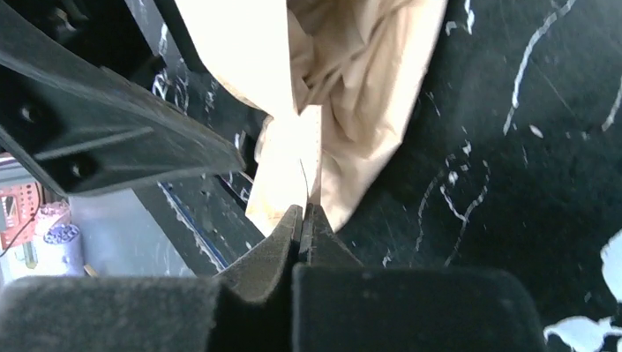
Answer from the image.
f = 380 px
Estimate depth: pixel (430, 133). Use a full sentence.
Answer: Seen from the camera, pixel (430, 133) lies at a depth of 15.6 centimeters.
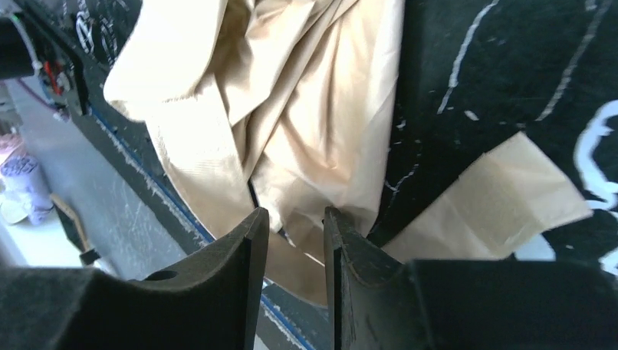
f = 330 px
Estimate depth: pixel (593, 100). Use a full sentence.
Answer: Seen from the camera, pixel (593, 100) lies at a depth of 8.7 centimeters.
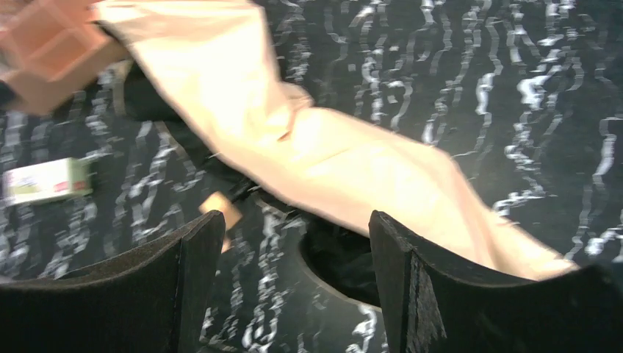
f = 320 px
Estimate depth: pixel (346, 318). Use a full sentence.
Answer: Seen from the camera, pixel (346, 318) lies at a depth of 41.3 centimeters.
